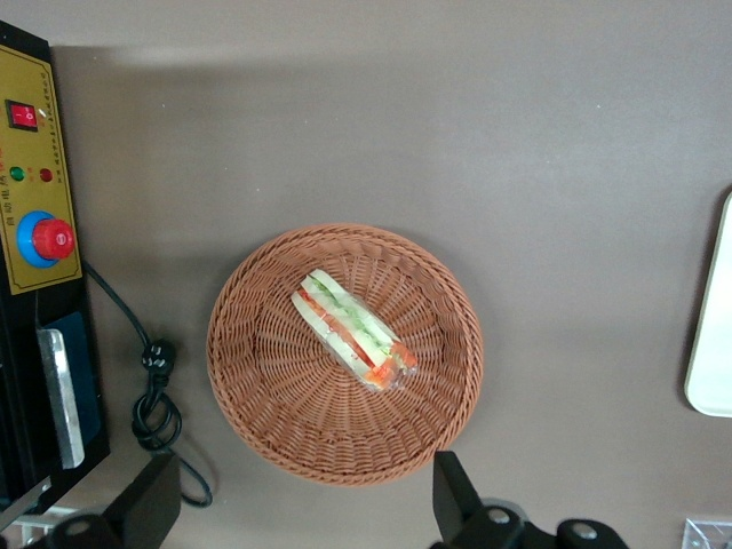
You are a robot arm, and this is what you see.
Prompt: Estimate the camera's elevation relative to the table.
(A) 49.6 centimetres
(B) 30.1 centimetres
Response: (A)

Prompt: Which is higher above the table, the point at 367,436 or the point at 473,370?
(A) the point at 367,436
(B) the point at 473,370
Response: (B)

